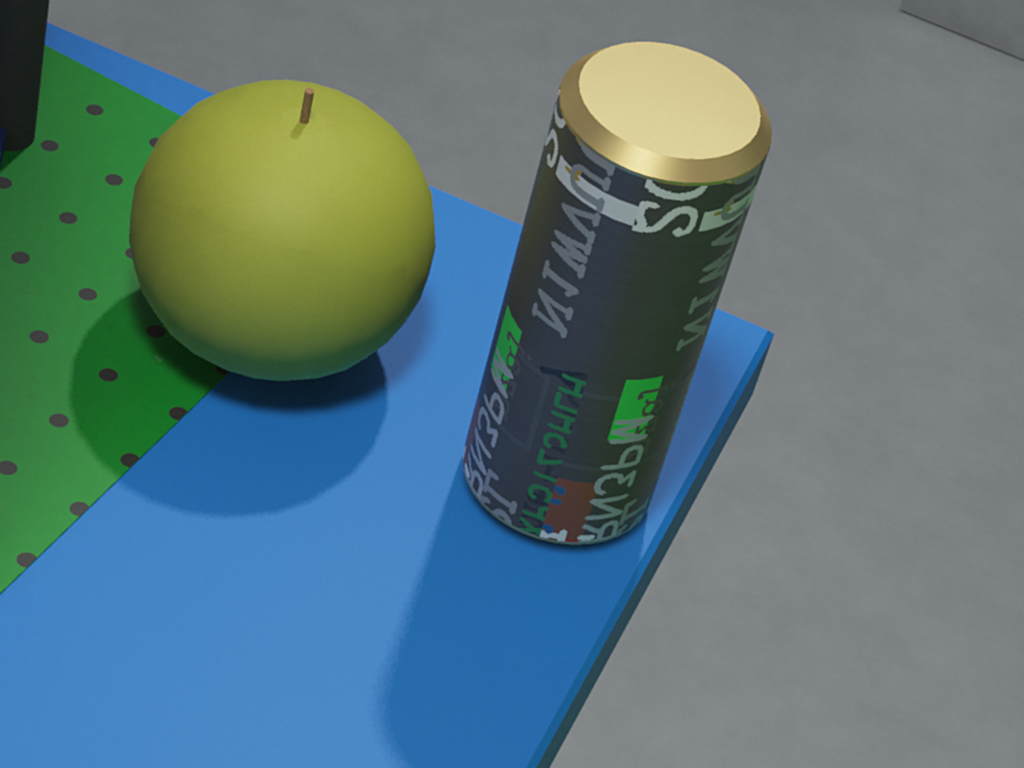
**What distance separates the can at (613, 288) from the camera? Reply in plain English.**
Its depth is about 68.2 cm.

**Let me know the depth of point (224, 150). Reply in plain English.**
72.6 cm or so.

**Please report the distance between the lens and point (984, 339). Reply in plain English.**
227.0 cm.

